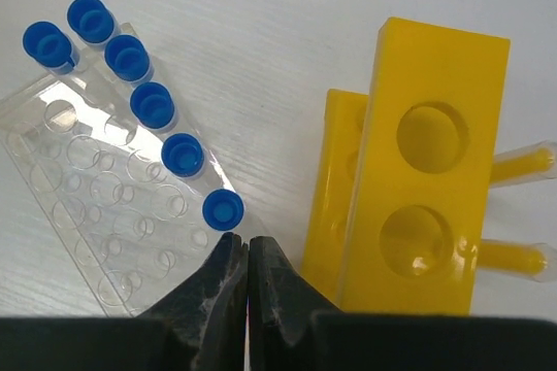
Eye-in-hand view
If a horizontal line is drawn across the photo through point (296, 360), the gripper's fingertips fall above it.
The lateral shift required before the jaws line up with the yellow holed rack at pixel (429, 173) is 5.4 centimeters to the right.
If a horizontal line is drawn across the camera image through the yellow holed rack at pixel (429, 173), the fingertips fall below it.
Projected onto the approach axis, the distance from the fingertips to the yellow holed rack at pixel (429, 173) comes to 0.8 centimeters.
